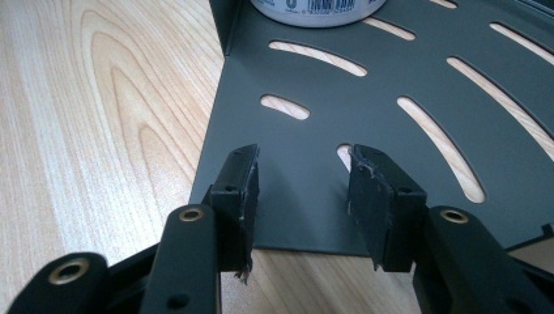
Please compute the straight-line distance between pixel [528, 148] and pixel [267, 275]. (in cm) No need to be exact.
12
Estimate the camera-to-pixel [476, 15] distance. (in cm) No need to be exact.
16
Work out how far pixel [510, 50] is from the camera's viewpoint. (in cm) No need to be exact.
15
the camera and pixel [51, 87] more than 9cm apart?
Yep.
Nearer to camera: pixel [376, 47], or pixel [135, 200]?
pixel [135, 200]
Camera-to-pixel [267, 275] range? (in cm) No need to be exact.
10
